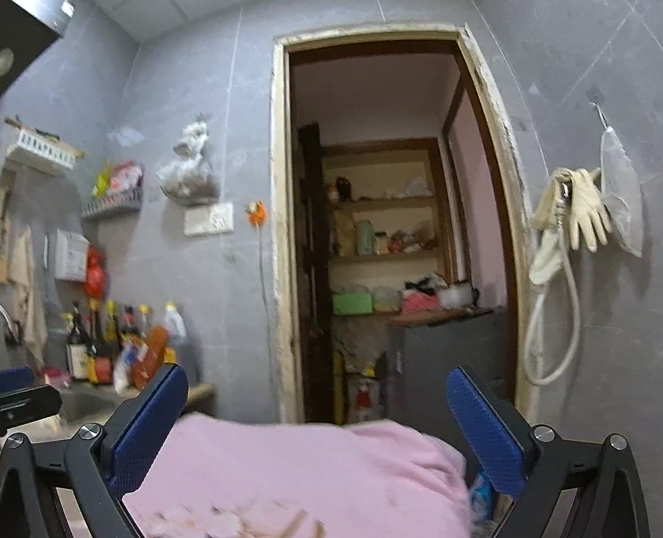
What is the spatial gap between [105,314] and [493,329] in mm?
1494

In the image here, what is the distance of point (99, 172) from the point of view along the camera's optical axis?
0.96m

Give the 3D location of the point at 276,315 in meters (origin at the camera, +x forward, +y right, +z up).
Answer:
(0.848, -0.153, -0.128)

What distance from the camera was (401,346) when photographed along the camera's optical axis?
119.0cm

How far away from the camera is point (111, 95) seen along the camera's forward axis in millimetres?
958

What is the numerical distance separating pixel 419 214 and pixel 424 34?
1.39 m

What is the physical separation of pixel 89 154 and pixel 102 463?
1324 mm

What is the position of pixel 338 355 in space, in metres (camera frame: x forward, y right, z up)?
(1.907, 0.049, -0.540)

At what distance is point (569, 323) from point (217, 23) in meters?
1.75

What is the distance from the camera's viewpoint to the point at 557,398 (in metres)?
0.68

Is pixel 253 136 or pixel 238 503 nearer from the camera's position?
pixel 238 503

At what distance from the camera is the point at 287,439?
1.522 feet

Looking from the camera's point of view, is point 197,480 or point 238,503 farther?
point 197,480

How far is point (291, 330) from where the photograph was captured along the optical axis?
2.785 ft

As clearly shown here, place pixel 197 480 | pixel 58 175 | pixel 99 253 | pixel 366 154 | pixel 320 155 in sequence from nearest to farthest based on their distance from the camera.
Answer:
pixel 197 480
pixel 58 175
pixel 99 253
pixel 320 155
pixel 366 154

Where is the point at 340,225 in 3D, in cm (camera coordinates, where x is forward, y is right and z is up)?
(218.4, 6.7, 30.4)

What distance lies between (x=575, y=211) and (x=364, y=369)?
1.72 metres

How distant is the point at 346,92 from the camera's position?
1810 mm

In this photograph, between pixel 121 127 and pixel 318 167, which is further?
pixel 318 167

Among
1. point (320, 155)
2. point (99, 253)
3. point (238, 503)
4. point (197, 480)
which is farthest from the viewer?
point (320, 155)

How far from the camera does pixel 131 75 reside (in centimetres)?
105.0

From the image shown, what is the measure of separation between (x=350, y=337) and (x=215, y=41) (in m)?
1.93

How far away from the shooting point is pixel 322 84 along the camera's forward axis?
170.4 cm
